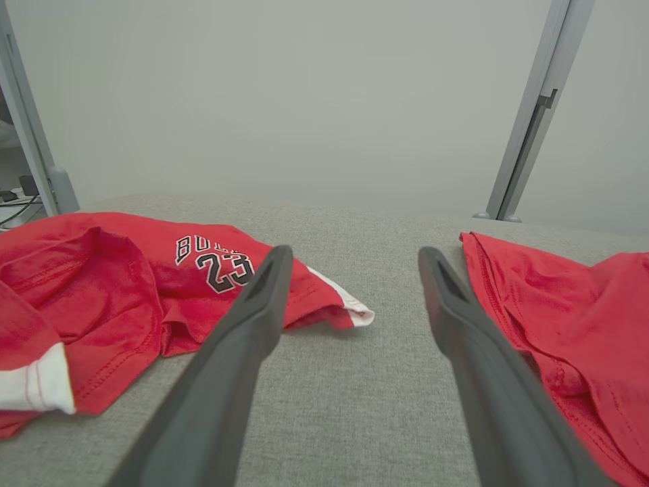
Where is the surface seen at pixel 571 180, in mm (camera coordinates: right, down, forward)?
(505, -130, 621)

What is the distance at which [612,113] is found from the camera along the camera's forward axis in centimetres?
54.4

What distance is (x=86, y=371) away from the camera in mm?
194

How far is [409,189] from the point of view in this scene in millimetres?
693

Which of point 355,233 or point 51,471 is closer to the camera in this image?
point 51,471

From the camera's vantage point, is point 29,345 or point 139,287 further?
point 139,287

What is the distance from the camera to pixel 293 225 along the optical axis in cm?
36.3

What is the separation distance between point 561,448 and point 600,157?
76.8cm

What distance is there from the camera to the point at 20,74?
697 millimetres

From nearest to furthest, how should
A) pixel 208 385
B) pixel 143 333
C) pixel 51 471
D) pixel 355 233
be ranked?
pixel 208 385, pixel 51 471, pixel 143 333, pixel 355 233

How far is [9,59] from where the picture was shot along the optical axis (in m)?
0.683

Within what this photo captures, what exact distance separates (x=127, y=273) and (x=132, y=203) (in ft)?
0.712

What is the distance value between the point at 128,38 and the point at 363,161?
484 mm

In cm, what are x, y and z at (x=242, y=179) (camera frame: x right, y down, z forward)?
(-17.5, -13.9, 74.5)

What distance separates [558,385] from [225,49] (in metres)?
0.686

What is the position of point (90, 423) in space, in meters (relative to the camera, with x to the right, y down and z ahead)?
(-0.121, 0.093, 0.186)

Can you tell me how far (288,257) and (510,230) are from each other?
35.3 cm

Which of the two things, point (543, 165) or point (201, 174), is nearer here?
point (543, 165)

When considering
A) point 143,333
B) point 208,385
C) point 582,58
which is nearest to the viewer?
point 208,385

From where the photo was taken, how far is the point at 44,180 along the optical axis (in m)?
0.829

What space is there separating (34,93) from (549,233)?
0.963 metres

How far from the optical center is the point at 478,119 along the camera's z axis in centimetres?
59.8

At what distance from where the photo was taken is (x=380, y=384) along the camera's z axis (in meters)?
0.198
